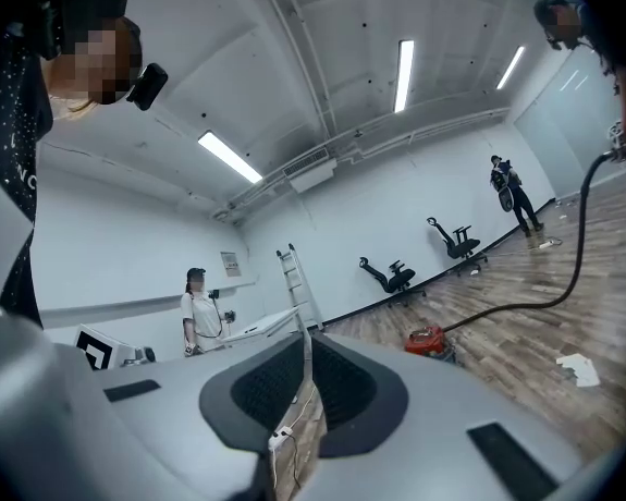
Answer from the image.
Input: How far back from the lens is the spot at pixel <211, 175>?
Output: around 2.69 meters
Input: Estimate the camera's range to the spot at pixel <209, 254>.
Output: around 2.95 meters
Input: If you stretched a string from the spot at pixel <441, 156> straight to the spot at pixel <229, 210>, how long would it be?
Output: around 5.23 meters
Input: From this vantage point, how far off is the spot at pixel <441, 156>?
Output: around 3.11 meters
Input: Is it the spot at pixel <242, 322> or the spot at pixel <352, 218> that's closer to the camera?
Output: the spot at pixel <242, 322>
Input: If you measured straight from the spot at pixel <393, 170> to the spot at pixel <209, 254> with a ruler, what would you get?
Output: around 4.40 meters
